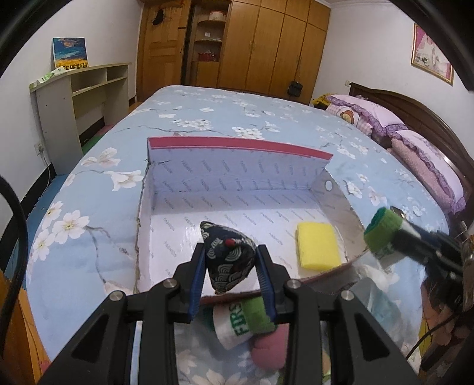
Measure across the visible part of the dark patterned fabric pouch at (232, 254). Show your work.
Actual span ≈ 3.0 cm
Edges: (205, 258), (255, 251)
Span in the image = √((255 − 205)² + (258 − 251)²) = 50 px
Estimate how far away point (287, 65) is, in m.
2.148
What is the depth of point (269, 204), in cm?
27.5
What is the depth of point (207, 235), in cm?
10.8
